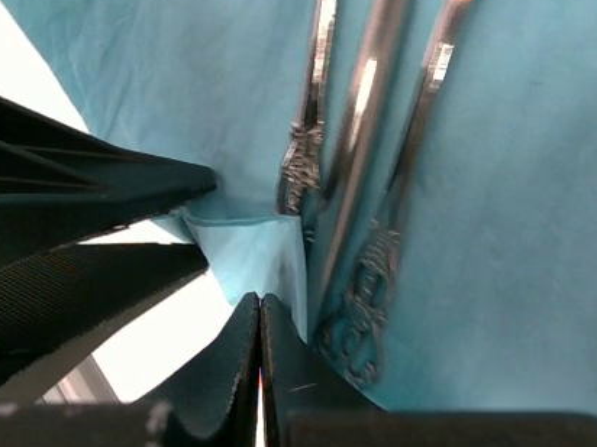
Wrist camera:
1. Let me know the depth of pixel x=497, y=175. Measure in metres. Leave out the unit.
0.119
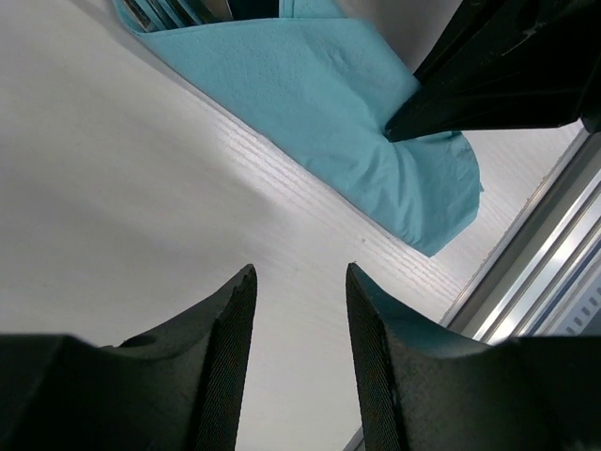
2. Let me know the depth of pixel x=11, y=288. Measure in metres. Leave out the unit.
0.156
